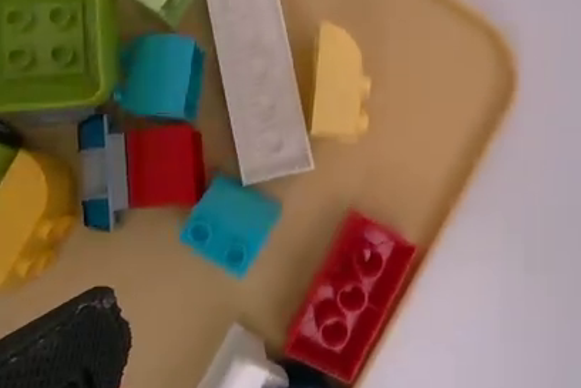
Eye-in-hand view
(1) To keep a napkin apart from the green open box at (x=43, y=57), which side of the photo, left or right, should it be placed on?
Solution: right
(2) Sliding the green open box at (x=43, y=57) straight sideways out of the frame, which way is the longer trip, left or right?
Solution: right
